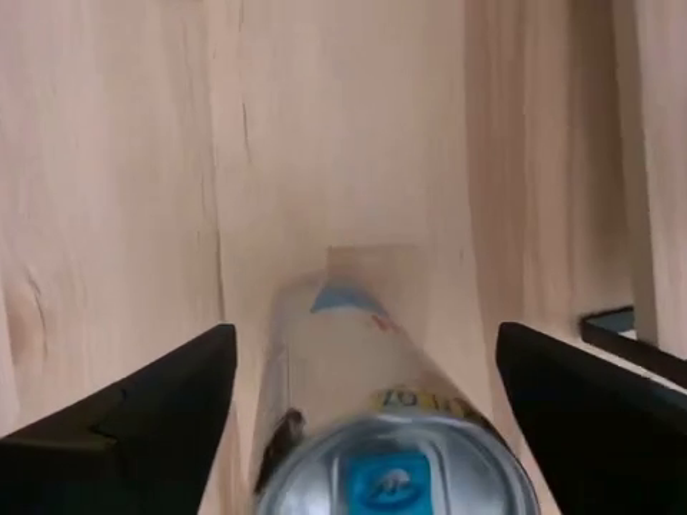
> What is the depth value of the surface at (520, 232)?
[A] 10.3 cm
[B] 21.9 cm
B
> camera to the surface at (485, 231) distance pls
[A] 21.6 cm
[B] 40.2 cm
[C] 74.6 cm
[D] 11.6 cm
A
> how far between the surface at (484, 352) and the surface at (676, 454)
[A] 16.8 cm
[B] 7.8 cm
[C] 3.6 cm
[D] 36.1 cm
A
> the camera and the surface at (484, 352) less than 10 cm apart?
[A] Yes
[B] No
B
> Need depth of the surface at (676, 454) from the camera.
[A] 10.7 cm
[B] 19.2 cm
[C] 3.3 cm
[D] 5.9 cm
D
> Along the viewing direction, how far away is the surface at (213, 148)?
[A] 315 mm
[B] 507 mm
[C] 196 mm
C
